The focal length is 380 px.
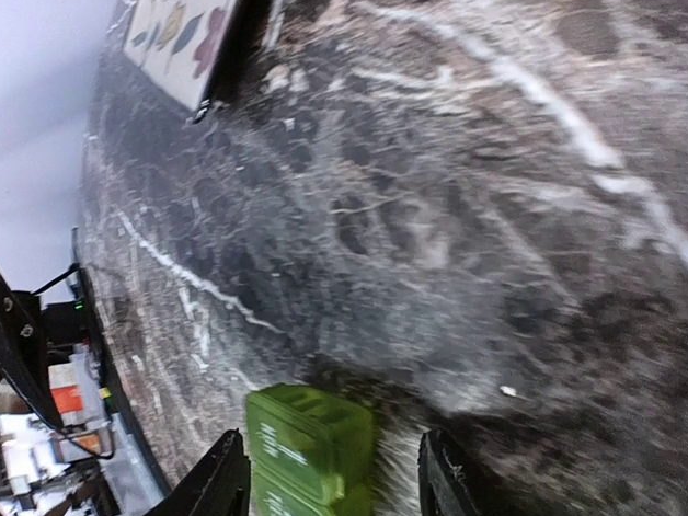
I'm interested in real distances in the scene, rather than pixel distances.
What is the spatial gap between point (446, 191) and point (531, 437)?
65mm

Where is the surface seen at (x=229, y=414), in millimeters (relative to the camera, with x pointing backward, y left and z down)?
(-175, 58, 80)

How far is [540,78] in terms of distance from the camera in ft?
0.234

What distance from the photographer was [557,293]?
74mm

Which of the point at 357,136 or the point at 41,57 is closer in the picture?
the point at 357,136

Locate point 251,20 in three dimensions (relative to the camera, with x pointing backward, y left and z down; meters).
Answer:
(-0.146, 0.042, -0.109)

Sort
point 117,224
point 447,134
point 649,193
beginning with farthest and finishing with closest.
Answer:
1. point 117,224
2. point 447,134
3. point 649,193

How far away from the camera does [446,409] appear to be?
9.4 cm

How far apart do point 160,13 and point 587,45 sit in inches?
10.50

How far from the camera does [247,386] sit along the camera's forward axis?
160 mm

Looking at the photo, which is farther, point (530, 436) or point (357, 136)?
point (357, 136)

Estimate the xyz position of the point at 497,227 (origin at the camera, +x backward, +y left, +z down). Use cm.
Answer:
(-8.3, -3.6, -0.7)

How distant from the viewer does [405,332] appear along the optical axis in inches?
4.00

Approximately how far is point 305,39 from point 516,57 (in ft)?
0.265

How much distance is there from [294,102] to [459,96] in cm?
6.5

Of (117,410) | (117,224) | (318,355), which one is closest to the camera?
(318,355)

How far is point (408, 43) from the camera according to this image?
0.095m

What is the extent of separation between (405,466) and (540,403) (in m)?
0.049

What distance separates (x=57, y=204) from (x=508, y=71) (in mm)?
702

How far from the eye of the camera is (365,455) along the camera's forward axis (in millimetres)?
106

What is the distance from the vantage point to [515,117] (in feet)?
0.253

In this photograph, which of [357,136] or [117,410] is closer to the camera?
[357,136]

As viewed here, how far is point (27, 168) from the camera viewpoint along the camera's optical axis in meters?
0.452
